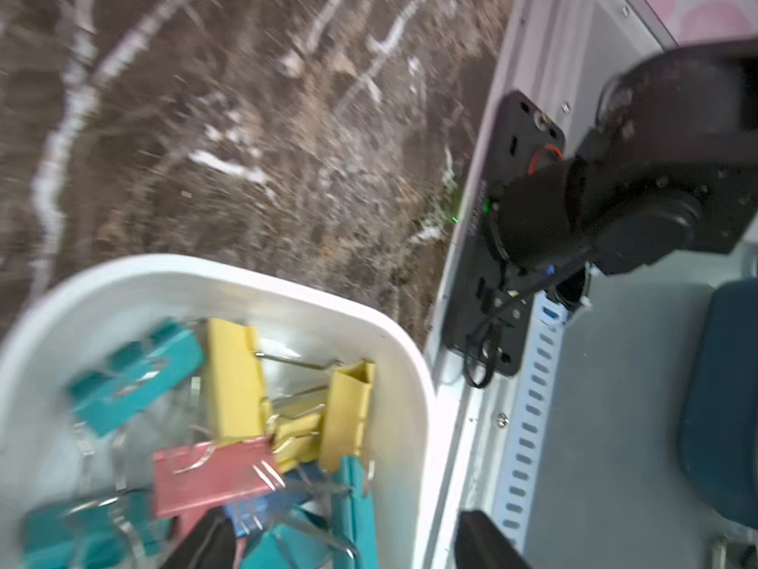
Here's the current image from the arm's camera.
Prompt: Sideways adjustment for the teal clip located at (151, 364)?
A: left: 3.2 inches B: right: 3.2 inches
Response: A

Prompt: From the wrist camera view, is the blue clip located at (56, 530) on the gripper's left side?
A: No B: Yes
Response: B

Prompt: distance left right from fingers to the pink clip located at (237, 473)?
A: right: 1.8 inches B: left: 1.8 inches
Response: B

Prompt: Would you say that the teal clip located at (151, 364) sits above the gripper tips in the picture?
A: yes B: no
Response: A

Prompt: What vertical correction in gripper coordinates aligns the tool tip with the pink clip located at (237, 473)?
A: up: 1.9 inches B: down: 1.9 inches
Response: B

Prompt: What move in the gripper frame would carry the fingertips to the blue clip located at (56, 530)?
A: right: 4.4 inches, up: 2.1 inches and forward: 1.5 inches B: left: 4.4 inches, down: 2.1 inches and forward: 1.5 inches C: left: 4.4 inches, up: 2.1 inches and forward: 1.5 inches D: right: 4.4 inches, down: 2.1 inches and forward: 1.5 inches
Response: B

